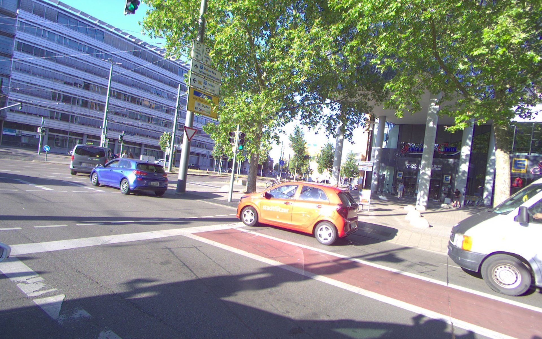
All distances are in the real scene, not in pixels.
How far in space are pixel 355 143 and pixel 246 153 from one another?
10.2 meters

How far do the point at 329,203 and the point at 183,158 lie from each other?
237ft

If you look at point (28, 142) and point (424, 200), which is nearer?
point (424, 200)

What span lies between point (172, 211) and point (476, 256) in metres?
8.22

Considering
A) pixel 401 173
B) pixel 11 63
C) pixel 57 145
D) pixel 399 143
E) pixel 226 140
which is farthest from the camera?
pixel 57 145

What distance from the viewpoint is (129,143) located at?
6288 cm

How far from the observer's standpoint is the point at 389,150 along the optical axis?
1527 inches

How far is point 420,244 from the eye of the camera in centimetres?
854

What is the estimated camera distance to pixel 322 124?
17667mm

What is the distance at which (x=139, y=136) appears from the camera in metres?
63.1

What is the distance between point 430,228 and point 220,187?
14.7 meters

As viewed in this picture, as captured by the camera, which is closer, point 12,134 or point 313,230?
point 313,230

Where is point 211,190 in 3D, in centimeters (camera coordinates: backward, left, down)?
(-1757, 384, 83)

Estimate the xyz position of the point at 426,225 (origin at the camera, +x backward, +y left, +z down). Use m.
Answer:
(-12.29, -6.83, 2.05)

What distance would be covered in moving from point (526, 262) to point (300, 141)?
33.3 metres

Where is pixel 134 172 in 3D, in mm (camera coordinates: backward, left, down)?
(-11358, 5633, -188)

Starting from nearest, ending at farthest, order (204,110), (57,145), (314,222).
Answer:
1. (314,222)
2. (204,110)
3. (57,145)

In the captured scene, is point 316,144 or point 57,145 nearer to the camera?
point 316,144

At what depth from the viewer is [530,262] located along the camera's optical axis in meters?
5.16

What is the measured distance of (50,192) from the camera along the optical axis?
952cm

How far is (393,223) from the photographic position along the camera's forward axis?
490 inches

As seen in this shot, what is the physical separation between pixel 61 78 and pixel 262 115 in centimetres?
5173

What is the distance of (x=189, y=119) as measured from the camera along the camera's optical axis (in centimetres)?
7427
